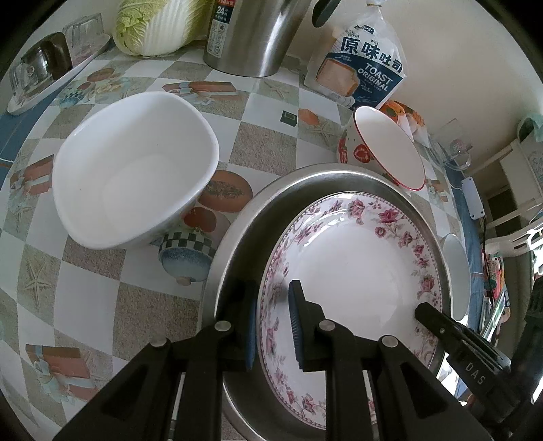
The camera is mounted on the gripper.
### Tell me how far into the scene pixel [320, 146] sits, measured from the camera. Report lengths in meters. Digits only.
0.228

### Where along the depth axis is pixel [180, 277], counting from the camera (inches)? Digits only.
5.6

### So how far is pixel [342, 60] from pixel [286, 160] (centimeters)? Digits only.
18.6

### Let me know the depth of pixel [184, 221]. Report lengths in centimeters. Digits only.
15.6

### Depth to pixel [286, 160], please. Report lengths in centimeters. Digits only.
20.4

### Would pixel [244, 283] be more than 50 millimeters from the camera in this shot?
yes

